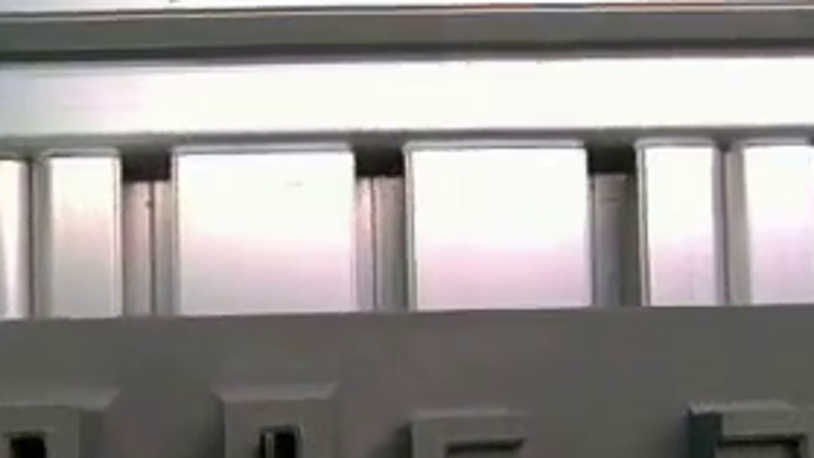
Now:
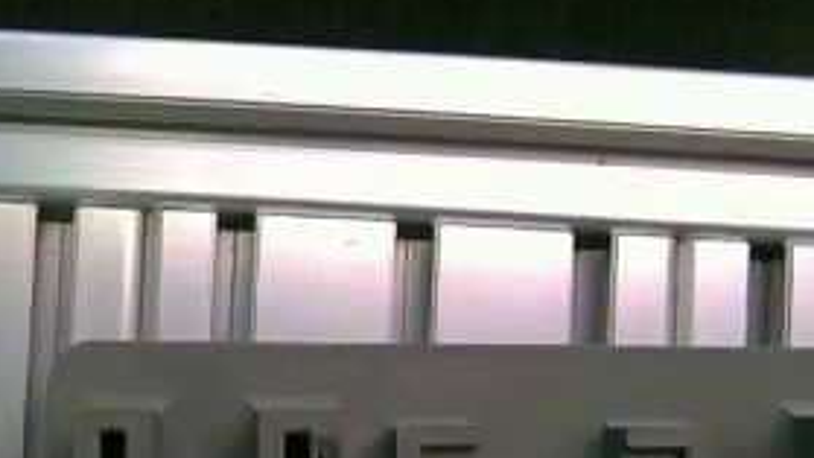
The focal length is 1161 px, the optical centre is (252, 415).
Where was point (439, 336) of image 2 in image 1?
[427, 300]
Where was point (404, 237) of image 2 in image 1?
[366, 173]
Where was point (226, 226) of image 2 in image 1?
[134, 174]
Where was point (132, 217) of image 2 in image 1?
[14, 170]
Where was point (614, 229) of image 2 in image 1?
[639, 140]
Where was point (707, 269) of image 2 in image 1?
[763, 187]
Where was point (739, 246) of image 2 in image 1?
[804, 152]
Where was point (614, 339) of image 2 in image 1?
[651, 285]
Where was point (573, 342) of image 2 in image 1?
[598, 293]
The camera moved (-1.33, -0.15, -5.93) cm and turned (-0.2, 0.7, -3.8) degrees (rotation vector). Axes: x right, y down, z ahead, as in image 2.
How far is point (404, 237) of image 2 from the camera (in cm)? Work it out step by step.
Match in image 1: (366, 173)
Lens distortion: small
With the camera's turn undone = (366, 173) rotated by (0.2, -0.7, 3.8) degrees = (368, 177)
Disparity in y = 177 - 237 = -60 px
Pixels from centre = 177 - 415 = -238 px
Depth = (focal length * move down - pixels from centre * move ahead) / disparity = (1161 * (-0.15) - (-238) * (-5.93)) / (-60) = (-174.15 - 1411.34) / (-60) = -1585.49 / (-60) = 26.4 cm
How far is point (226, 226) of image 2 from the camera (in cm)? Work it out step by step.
Match in image 1: (134, 174)
Lens distortion: small
With the camera's turn undone = (134, 174) rotated by (0.2, -0.7, 3.8) degrees = (136, 162)
Disparity in x = 136 - 226 = -90 px
Pixels from centre = 136 - 252 = -116 px
Depth = (focal length * move right - pixels from centre * move ahead) / disparity = (1161 * (-1.33) - (-116) * (-5.93)) / (-90) = (-1544.13 - 687.88) / (-90) = -2232.01 / (-90) = 24.8 cm
